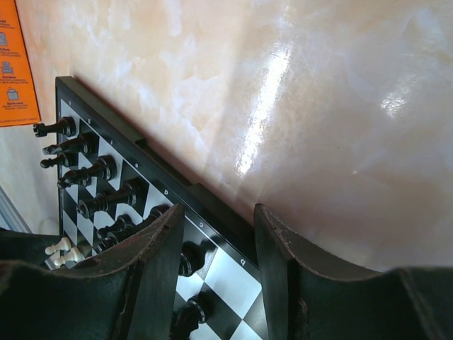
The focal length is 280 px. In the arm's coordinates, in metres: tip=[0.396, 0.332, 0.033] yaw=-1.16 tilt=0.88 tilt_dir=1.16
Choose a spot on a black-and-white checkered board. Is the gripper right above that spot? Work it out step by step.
Black-and-white checkered board: at (231, 288)
Where the gripper would land: (236, 201)
Gap right in the image ≈ 0.008 m
Gap up in the image ≈ -0.046 m
Image right, in the arm's axes = (cos(yaw), sin(yaw)) = (cos(-1.16), sin(-1.16)) = (0.399, -0.917)
Image up, in the arm's axes = (-sin(yaw), cos(yaw)) = (0.917, 0.399)
Move = gap right × image right + gap up × image up = 0.008 × (0.399, -0.917) + (-0.046) × (0.917, 0.399) = (-0.039, -0.026) m
Target = tip + move = (0.396, 0.332) + (-0.039, -0.026) = (0.357, 0.306) m
Distance to move = √((-0.039)² + (-0.026)²) = 0.047 m
Lined up (within 0.02 m)? 0.047 ≥ 0.02, so no
